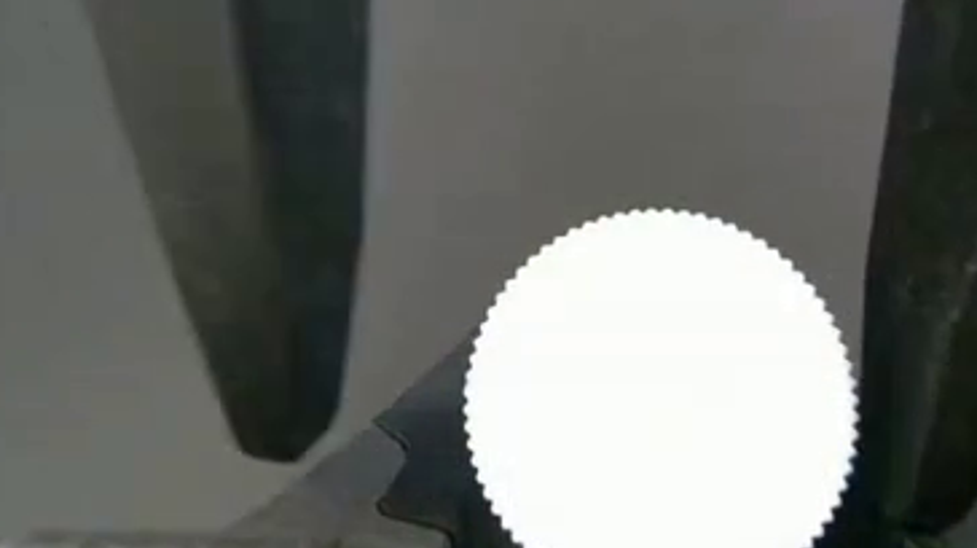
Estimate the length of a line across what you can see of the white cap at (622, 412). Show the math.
Physical size ~ 2.7 cm
Edge pixels: (465, 412), (854, 412)
Size in the image = 854 - 465 = 389 px
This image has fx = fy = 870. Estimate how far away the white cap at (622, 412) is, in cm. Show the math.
Distance from the camera = focal length * physical size / size in the image = 870 * 2.7 / 389 = 6.0 cm
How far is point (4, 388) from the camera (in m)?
0.224
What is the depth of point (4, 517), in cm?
21.1
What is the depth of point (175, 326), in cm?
23.3
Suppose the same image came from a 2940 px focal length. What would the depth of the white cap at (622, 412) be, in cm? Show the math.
Distance from the camera = focal length * physical size / size in the image = 2940 * 2.7 / 389 = 20.4 cm
